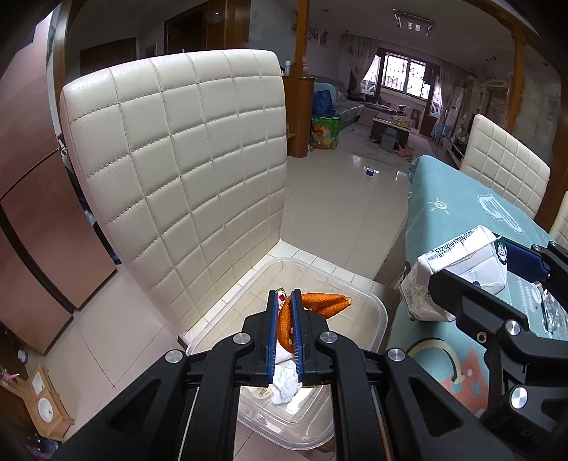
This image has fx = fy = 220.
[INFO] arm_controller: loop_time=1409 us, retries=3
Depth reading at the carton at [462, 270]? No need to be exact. around 78 mm
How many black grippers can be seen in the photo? There are two black grippers.
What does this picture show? It shows a home interior with black robot gripper parts in front of a white quilted chair that has a clear plastic bin on its seat, next to a table with a blue cloth.
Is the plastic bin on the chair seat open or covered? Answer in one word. Open
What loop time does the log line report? The log line reports a loop time of 1409 us.
